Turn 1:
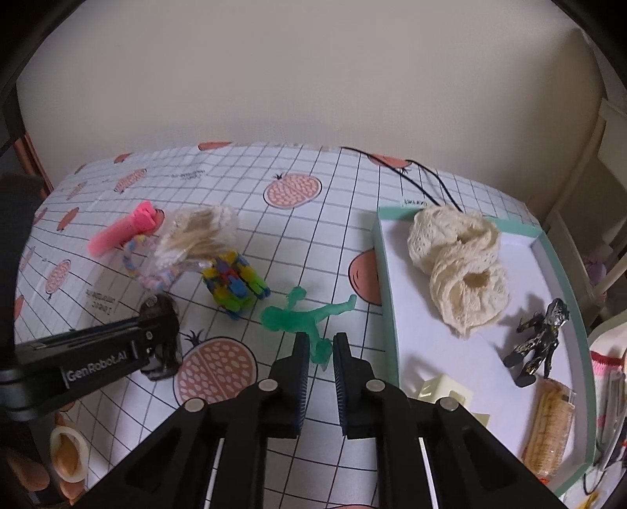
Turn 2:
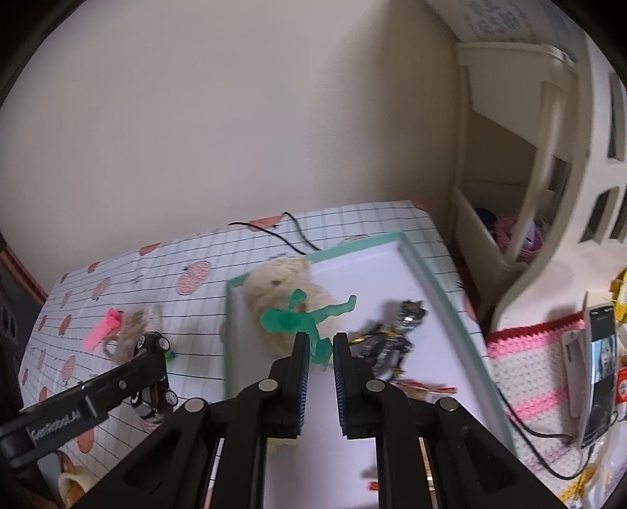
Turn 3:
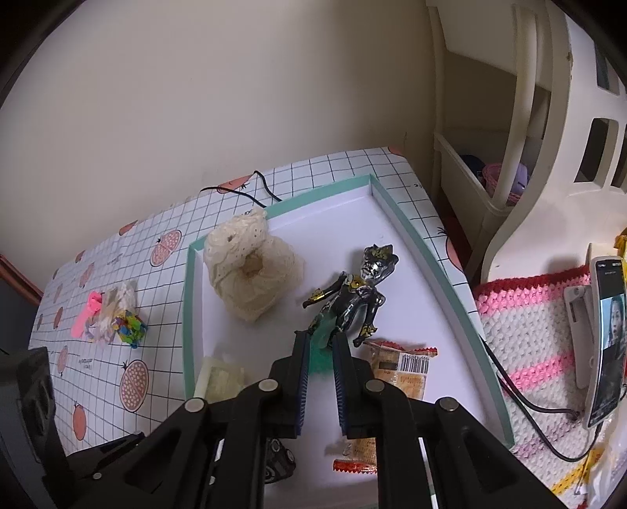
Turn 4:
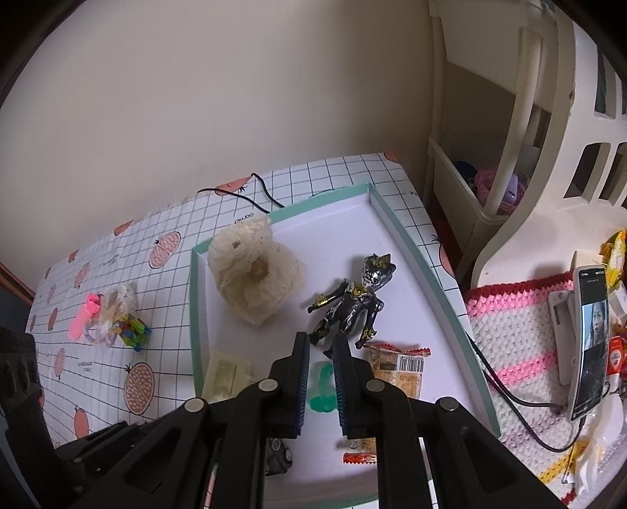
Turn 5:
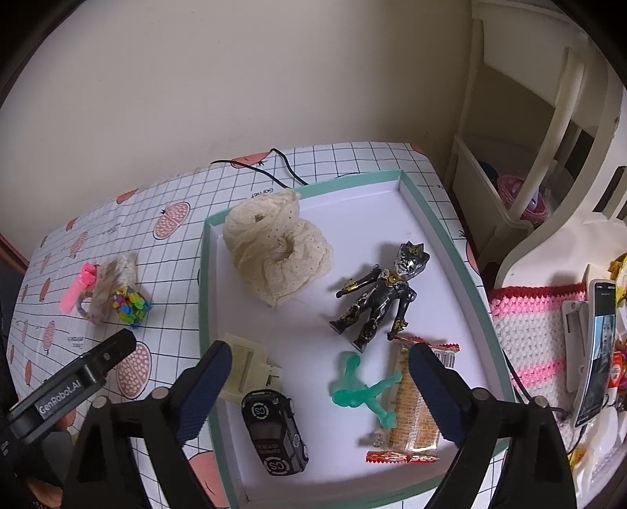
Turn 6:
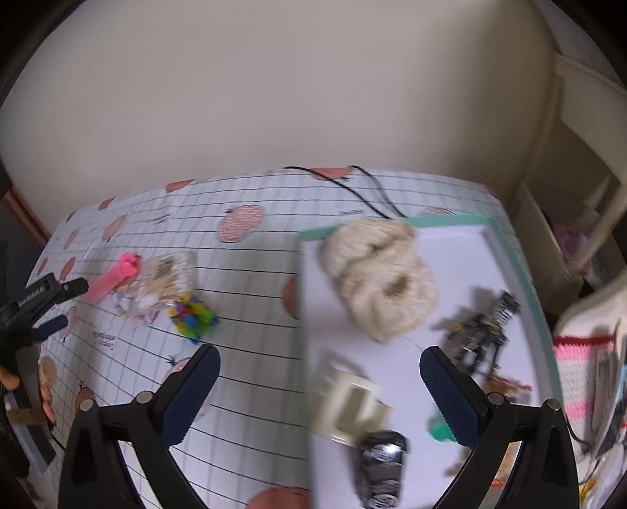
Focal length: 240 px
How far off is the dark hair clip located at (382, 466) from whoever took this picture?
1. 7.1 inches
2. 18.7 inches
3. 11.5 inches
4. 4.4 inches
4
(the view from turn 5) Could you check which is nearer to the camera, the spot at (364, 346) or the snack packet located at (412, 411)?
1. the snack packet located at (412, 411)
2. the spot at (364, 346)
1
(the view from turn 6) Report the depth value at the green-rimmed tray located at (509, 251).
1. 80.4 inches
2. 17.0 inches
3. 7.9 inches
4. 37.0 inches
3
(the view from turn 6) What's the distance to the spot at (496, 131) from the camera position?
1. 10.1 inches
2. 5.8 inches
1
